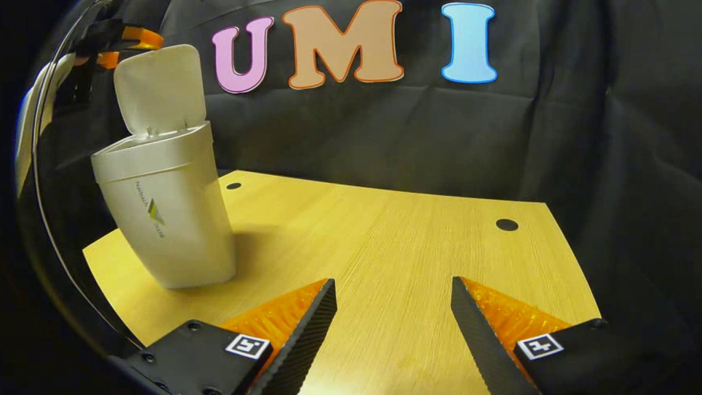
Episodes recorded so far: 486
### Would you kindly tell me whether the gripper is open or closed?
The gripper is open.

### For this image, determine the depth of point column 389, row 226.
0.549 metres.

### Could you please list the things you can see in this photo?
Trash bin, wooden table, letters, black cloth, gripper fingers

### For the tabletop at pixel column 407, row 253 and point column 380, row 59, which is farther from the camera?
Point column 380, row 59.

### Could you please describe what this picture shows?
A robot gripper faces a light wooden table with an open-lidded bin on its left side, in front of a black cloth backdrop with the colourful letters U, M and I on it.

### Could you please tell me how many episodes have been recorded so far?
486 episodes

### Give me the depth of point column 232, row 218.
0.630 metres.

